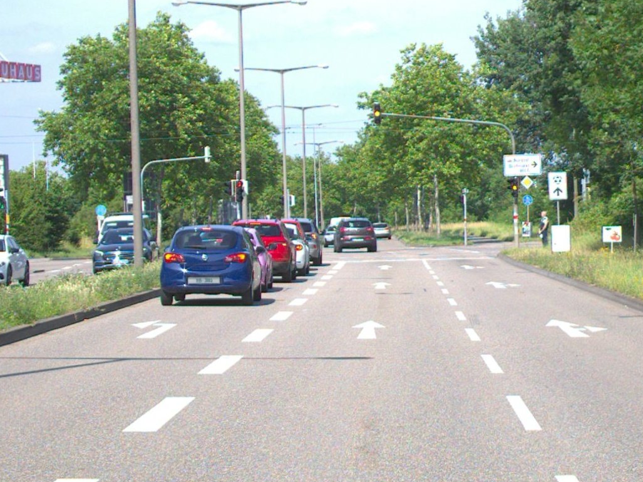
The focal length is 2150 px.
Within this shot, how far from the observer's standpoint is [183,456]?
46.8 ft

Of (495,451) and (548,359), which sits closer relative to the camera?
(495,451)

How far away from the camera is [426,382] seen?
20.6 metres

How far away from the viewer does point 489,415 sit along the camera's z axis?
17129 millimetres

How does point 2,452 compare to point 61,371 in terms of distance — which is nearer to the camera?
point 2,452

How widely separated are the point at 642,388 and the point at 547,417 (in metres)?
3.06

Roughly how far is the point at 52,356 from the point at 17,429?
8279 millimetres

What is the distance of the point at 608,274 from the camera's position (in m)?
47.0

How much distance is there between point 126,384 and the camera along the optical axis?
20432 mm

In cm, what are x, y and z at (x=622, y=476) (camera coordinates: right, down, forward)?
(184, 143, 1305)

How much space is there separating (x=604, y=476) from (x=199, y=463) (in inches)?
104

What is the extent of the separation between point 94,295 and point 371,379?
14.0 m

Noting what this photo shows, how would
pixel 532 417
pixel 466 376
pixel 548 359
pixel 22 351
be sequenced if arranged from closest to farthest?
pixel 532 417 < pixel 466 376 < pixel 548 359 < pixel 22 351

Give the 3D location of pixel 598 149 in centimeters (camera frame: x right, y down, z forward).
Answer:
(928, -305, 7176)

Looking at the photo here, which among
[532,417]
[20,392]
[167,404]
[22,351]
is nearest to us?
[532,417]

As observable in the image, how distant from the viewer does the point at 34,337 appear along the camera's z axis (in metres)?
27.9

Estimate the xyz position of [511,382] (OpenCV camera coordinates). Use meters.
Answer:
(1.82, 1.34, 20.44)

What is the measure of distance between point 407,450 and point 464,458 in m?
0.69

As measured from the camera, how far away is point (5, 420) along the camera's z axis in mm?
16730

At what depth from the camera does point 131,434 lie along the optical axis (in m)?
15.7

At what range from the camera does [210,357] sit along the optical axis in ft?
79.9

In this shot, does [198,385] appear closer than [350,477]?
No

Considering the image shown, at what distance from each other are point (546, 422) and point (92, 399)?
4435 mm
